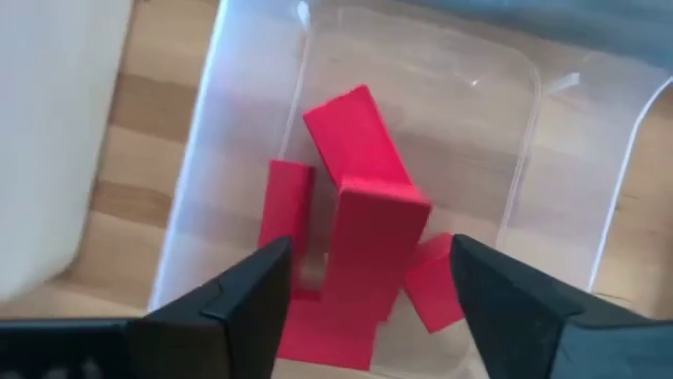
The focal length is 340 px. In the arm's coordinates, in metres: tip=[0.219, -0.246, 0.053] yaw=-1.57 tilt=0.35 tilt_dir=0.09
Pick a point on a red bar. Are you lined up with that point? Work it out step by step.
Red bar: pixel (381, 227)
Going straight down, the gripper lands at: (375, 245)
Offset right in the picture ≈ 0.001 m
Offset up in the picture ≈ 0.006 m
Picture right, in the arm's axes = (cos(yaw), sin(yaw)) = (cos(-1.57), sin(-1.57)) = (0.001, -1.000)
Picture up, in the arm's axes = (-sin(yaw), cos(yaw)) = (1.000, 0.001)
Move = offset right · picture right + offset up · picture up = 0.001 · (0.001, -1.000) + 0.006 · (1.000, 0.001) = (0.006, -0.001) m
Target = tip + move = (0.219, -0.246) + (0.006, -0.001) = (0.225, -0.247) m
Length of the move = √(0.006² + (-0.001)²) = 0.006 m
Lined up (within 0.02 m)? 0.006 < 0.02, so yes
